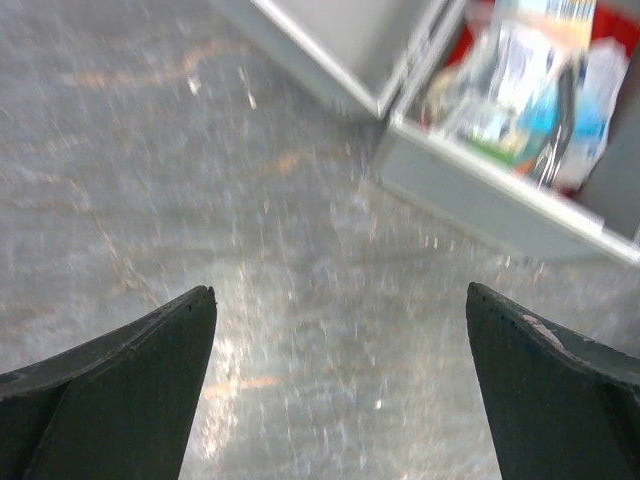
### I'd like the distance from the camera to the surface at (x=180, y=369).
0.118 m

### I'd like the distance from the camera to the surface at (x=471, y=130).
0.304 m

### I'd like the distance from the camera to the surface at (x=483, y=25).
0.300 m

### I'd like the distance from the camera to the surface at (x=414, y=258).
0.339 m

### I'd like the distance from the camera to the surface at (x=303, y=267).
0.337 m

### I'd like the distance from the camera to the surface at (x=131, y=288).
0.334 m

